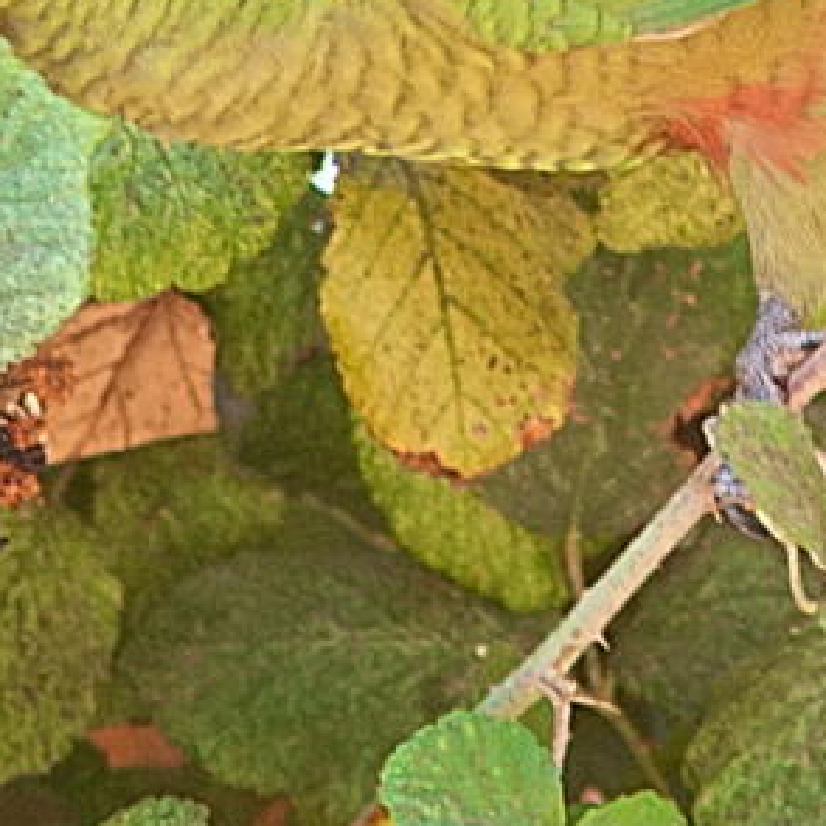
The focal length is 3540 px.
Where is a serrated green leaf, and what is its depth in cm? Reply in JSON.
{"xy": [310, 661], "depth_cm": 68.4}
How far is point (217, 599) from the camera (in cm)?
69.4
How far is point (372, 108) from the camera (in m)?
0.643
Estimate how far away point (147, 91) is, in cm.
62.8
